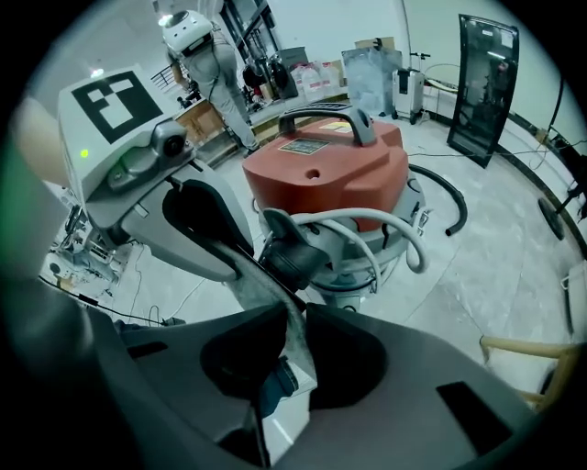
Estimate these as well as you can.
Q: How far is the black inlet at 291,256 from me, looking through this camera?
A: 12.5 cm
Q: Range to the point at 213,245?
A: 12.0 cm
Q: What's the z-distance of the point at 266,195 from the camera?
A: 14.7 cm
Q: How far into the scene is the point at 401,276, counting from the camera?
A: 41.4 cm
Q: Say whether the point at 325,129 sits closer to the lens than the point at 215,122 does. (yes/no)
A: yes
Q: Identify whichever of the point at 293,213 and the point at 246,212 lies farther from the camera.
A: the point at 246,212
